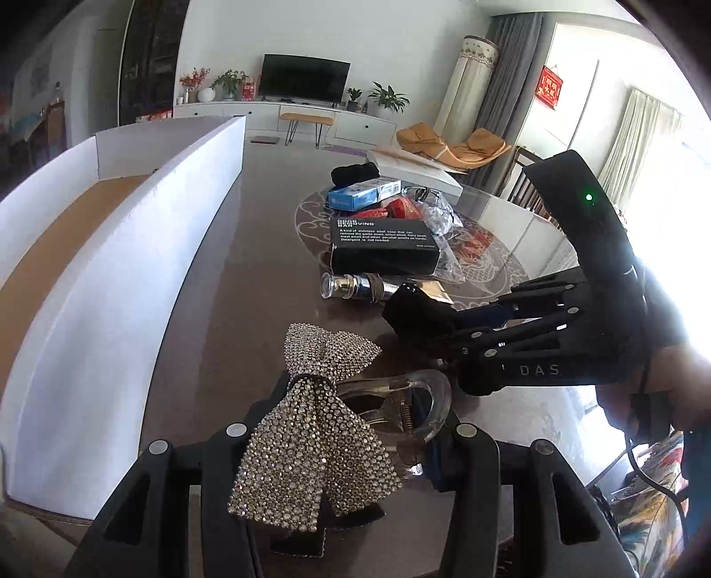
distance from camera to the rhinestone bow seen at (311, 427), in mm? Roughly 79 mm
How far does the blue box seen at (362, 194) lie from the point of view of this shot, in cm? Roughly 34.3 cm
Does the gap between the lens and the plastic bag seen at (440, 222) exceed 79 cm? Nope
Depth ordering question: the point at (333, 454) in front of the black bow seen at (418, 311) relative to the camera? Yep
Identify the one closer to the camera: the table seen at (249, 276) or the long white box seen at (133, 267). The long white box
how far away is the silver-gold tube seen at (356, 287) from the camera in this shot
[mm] Roughly 218 mm
